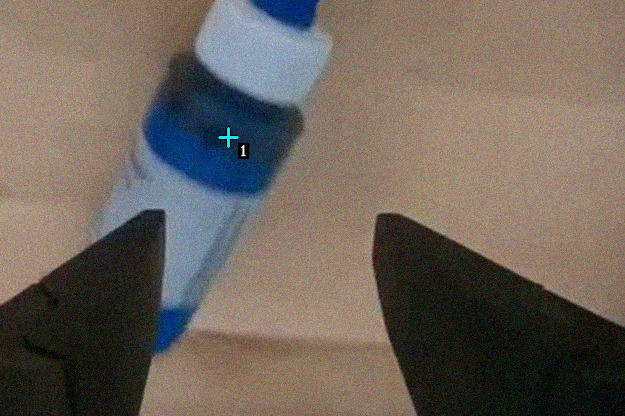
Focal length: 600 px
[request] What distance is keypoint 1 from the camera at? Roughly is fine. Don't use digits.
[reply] Five inches.
